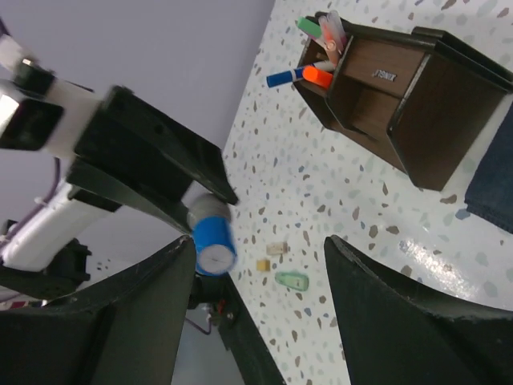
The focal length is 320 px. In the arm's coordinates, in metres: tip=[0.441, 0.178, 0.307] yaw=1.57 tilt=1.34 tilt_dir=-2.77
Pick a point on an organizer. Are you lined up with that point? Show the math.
Organizer: pixel (414, 96)
Going straight down, the gripper lands at: (511, 257)
Gap right in the picture ≈ -0.005 m
Gap up in the picture ≈ 0.134 m
Picture right, in the arm's axes = (cos(yaw), sin(yaw)) = (cos(1.57), sin(1.57)) = (0.001, 1.000)
Picture up, in the arm's axes = (-sin(yaw), cos(yaw)) = (-1.000, 0.001)
Move = gap right * picture right + gap up * picture up = -0.005 * (0.001, 1.000) + 0.134 * (-1.000, 0.001) = (-0.134, -0.005) m
New position = tip + move = (0.441, 0.178) + (-0.134, -0.005) = (0.307, 0.173) m
Length of the move = sqrt((-0.134)^2 + (-0.005)^2) = 0.134 m
Lined up (within 0.02 m)? 0.134 >= 0.02, so no
